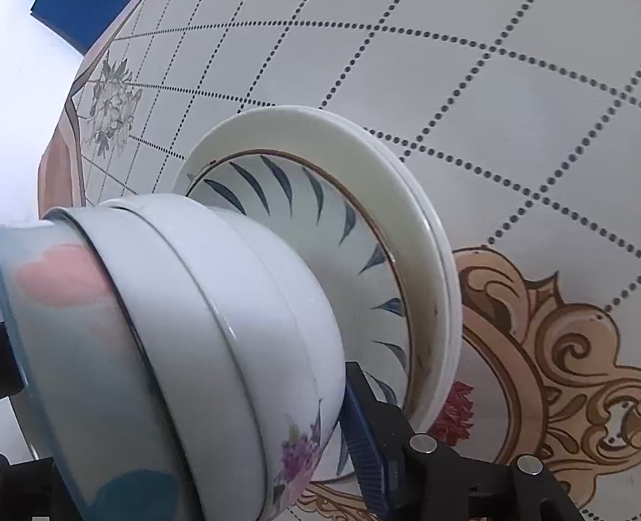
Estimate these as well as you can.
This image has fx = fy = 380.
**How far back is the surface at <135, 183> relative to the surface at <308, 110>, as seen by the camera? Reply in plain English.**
by 19.5 centimeters

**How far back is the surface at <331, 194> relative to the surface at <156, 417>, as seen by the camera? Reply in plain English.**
by 10.0 centimeters

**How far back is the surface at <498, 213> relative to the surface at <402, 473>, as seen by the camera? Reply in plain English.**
by 7.5 centimeters

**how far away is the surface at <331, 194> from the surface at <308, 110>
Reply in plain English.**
About 3.7 centimeters, straight-line.

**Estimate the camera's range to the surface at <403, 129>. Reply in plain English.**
The camera is 17.0 centimeters from the surface at <403, 129>.

